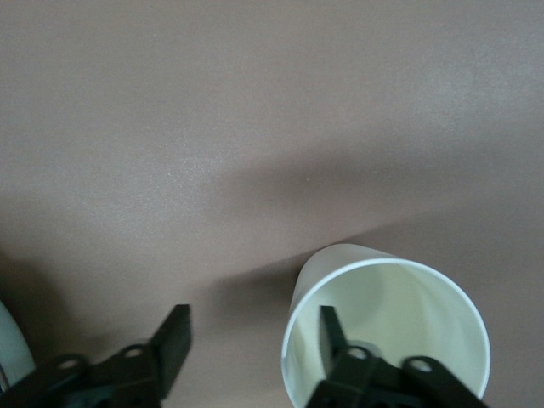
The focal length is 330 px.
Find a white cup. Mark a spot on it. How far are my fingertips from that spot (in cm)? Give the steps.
Where the fingertips would meet: pixel (254, 332), depth ≈ 16.4 cm
White cup: pixel (397, 305), depth ≈ 19.9 cm
Forward = object depth − fingertip depth = 19.9 − 16.4 = 3.5 cm
Right of the fingertips ≈ 8.5 cm
Down from the fingertips ≈ -0.3 cm
Straight-line distance = √(forward² + right² + down²) = √(3.5² + 8.5² + (-0.3)²) = 9.2 cm
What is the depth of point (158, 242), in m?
0.203
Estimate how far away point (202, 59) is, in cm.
19.4
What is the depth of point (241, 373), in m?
0.209
